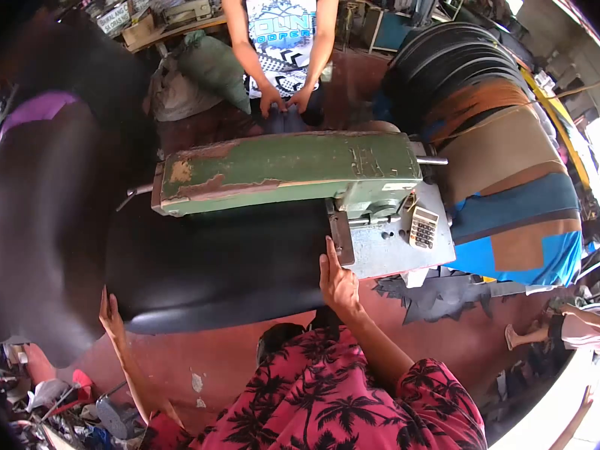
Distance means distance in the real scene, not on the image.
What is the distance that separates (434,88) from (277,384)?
3.891 ft

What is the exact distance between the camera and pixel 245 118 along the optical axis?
5.612ft

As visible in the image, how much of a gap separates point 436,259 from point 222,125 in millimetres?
1669

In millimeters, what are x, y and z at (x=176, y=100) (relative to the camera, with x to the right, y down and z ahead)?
(-902, -919, 1323)

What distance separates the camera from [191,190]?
0.42m

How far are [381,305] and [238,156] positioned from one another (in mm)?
1244

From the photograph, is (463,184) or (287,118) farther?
(463,184)

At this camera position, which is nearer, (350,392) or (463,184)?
(350,392)

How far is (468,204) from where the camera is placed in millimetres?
760

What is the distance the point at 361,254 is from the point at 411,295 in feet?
2.77

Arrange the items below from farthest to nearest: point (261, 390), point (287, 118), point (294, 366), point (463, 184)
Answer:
point (463, 184), point (287, 118), point (294, 366), point (261, 390)

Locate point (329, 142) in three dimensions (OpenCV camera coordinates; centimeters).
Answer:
(6.1, -17.2, 45.9)

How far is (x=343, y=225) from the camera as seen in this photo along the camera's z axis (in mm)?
534

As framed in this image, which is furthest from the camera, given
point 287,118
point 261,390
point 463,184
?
point 463,184

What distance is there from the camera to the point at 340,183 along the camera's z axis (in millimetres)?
457

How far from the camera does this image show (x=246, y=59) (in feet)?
2.08

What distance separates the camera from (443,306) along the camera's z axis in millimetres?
1281

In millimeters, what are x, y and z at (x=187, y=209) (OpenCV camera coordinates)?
(-226, -34, 424)

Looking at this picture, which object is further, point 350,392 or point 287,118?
point 287,118

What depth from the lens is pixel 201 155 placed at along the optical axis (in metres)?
0.44

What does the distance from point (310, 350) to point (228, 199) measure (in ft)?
1.16

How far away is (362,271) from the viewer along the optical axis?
68.7cm

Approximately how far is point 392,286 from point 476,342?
1.05 metres
